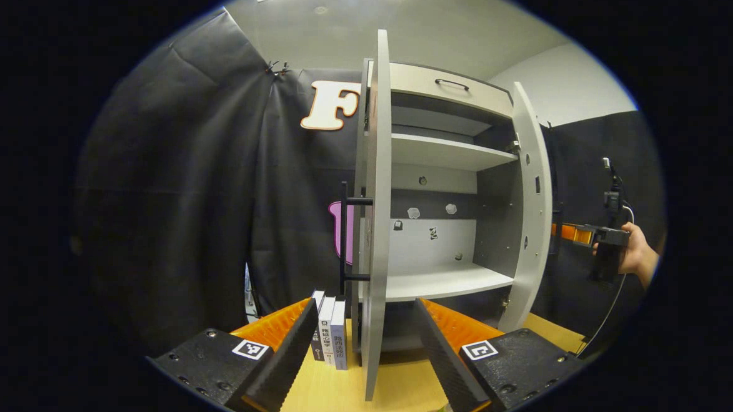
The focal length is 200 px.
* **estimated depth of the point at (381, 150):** 7.0 in
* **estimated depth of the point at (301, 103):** 28.1 in
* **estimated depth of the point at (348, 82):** 28.7 in
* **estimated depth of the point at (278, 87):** 28.0 in
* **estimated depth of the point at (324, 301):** 21.0 in
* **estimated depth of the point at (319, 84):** 28.2 in
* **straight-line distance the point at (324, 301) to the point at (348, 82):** 38.3 in
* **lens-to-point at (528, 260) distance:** 15.8 in
